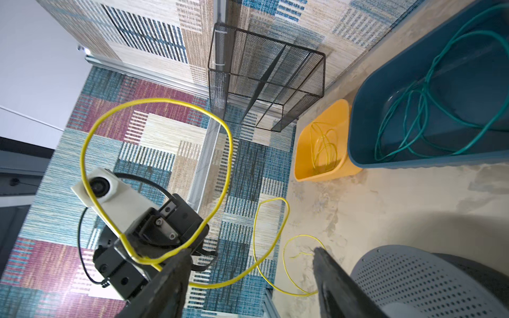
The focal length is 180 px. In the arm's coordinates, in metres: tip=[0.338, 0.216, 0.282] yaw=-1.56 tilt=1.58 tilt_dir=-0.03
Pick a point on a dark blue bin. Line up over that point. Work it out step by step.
Dark blue bin: pixel (413, 165)
Where the gripper would land: right of the picture
Gap right in the picture ≈ 0.044 m (measured in the arm's xy plane; from this camera angle, the point appears left of the landing spot)
Gap up in the picture ≈ 0.131 m
Picture right, in the arm's axes = (cos(yaw), sin(yaw)) = (cos(-1.56), sin(-1.56)) = (0.011, -1.000)
Picture up, in the arm's axes = (-sin(yaw), cos(yaw)) = (1.000, 0.011)
Move = gap right * picture right + gap up * picture up = 0.044 * (0.011, -1.000) + 0.131 * (1.000, 0.011) = (0.131, -0.043) m
New position = tip + move = (0.338, 0.216) + (0.131, -0.043) = (0.469, 0.173) m
Length of the move = sqrt(0.131^2 + (-0.043)^2) = 0.138 m
Already lined up (within 0.02 m)? 0.138 >= 0.02, so no
